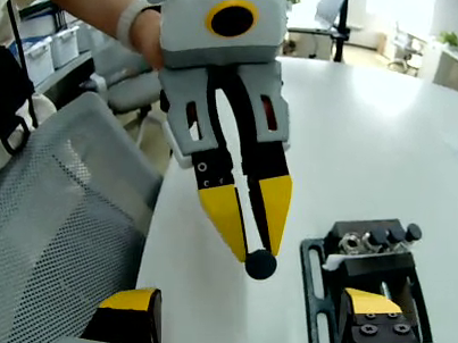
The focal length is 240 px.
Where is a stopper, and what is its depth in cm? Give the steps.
Location: (260, 262)
Edges: (244, 264), (276, 264)
Size in the image = 276 - 244 = 32 px
True size ~ 1.9 cm
Distance from the camera = focal length * true size / size in the image = 240 * 1.9 / 32 = 14.2 cm
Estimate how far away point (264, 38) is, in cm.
12.6
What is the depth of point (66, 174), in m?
0.22
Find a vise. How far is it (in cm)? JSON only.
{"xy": [368, 270], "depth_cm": 18.5}
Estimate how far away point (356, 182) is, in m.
0.32
